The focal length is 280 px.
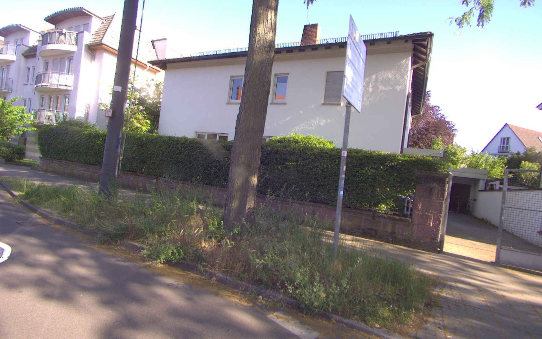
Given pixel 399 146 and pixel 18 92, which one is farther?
pixel 18 92

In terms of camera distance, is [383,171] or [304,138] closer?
[383,171]

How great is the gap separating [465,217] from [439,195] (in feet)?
43.5

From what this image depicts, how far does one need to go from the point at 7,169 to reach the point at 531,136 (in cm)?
6843

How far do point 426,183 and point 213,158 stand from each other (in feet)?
20.3

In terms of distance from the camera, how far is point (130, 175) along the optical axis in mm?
11167

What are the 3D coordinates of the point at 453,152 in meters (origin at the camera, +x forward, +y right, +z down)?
(28.20, 18.37, -2.42)

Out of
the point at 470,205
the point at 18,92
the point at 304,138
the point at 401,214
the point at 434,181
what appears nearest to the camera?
the point at 434,181

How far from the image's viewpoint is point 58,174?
1345cm

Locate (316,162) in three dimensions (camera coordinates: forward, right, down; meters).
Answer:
(7.84, 1.24, -0.40)

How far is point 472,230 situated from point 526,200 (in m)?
2.13

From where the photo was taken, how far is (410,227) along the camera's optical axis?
21.7 feet

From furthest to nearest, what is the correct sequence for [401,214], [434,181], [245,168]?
[401,214] > [434,181] > [245,168]

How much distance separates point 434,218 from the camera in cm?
638

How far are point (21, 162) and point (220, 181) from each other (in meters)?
16.2

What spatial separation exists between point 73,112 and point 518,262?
25.4 metres

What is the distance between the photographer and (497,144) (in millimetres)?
49944

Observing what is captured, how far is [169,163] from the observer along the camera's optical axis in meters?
10.1

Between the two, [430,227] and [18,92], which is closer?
[430,227]

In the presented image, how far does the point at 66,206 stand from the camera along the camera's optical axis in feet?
21.6

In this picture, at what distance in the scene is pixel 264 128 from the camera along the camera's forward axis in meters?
4.89

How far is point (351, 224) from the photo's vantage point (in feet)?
23.5

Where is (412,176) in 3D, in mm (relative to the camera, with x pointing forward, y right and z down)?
(6617, 3330, -10)
